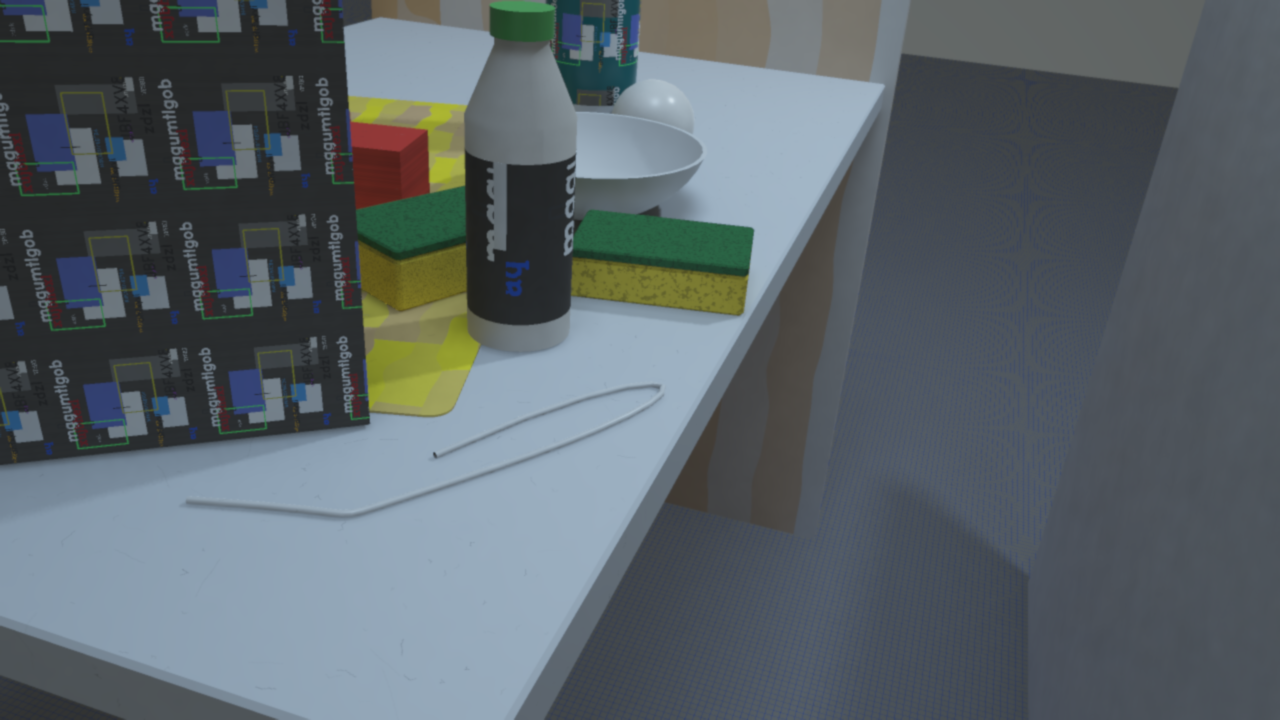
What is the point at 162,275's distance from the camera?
0.398 m

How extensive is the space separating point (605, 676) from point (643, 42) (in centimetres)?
74.7

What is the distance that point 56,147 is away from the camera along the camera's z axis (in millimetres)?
366

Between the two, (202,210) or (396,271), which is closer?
(202,210)

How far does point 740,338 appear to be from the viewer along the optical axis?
576 mm

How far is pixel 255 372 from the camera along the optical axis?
1.405 feet

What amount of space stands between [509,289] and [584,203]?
0.560ft

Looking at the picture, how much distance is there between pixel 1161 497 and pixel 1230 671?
0.247 meters

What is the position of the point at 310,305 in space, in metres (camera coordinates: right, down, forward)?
(-0.135, -0.022, 0.423)

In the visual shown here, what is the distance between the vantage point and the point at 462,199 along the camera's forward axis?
24.38 inches

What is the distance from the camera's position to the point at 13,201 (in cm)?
36.9

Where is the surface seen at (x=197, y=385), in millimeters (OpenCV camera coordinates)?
(-182, 10, 423)

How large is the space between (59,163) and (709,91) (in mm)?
788

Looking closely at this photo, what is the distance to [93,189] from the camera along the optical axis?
0.376 m

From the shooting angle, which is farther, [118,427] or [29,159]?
[118,427]

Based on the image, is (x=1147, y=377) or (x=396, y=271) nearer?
(x=396, y=271)

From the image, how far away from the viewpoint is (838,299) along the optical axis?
1287 mm
